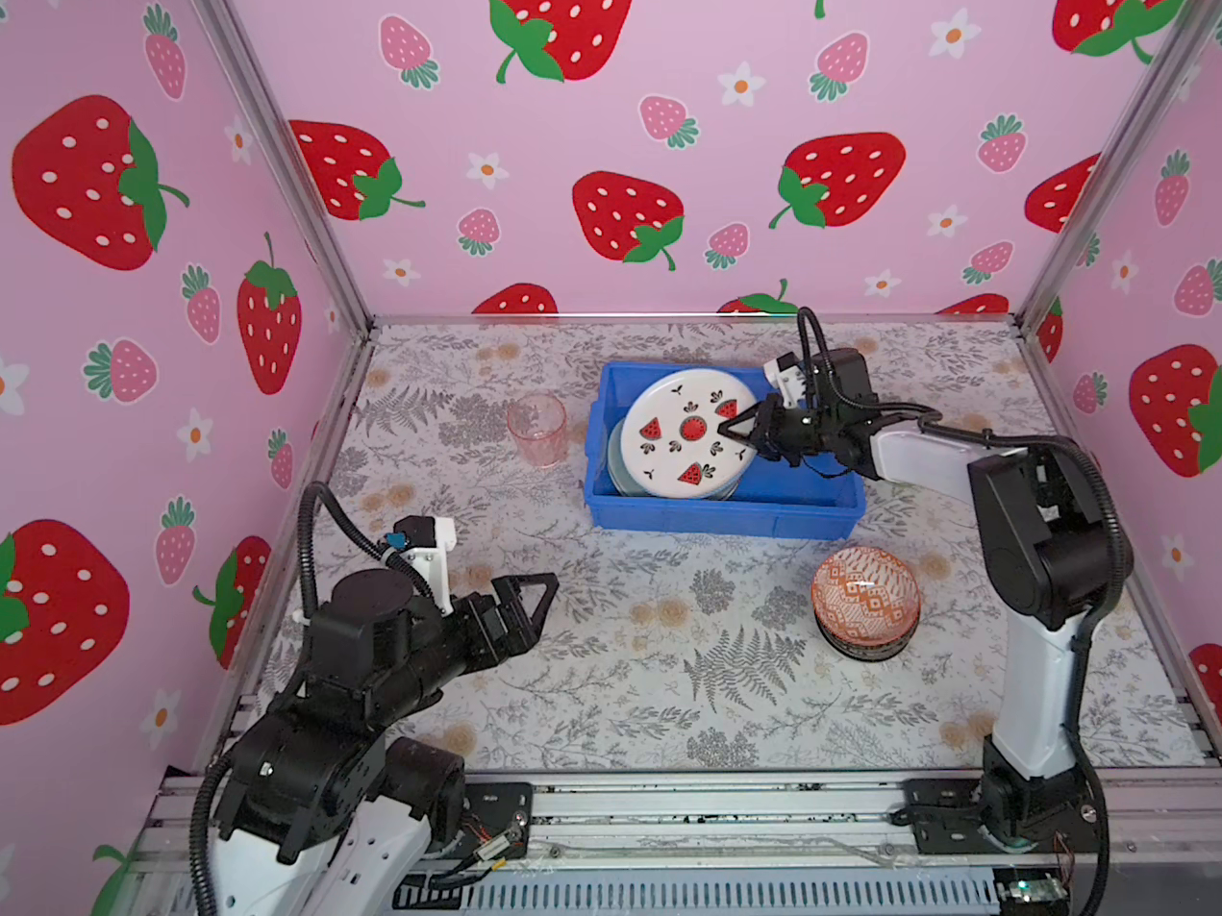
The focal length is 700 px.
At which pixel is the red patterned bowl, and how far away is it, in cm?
(866, 602), 83.7 cm
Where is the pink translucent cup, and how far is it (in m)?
(538, 424), 1.091 m
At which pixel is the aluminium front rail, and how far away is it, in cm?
(588, 847), 74.7 cm
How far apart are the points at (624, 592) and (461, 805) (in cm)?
31.0
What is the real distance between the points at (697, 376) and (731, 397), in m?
0.059
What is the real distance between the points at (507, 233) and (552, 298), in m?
0.154
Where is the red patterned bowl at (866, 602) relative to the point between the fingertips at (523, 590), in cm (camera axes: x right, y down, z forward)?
38.4, 5.2, 13.0
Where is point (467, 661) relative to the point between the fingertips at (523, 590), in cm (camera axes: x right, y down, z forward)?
-2.9, 3.3, -10.0
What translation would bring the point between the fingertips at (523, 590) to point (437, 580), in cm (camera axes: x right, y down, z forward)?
-5.9, -3.4, -8.5
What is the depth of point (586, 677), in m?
0.857
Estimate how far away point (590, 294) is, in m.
1.244
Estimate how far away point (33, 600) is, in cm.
62.2
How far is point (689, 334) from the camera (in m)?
1.231
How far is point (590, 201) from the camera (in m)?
1.103
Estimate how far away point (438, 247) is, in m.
1.162
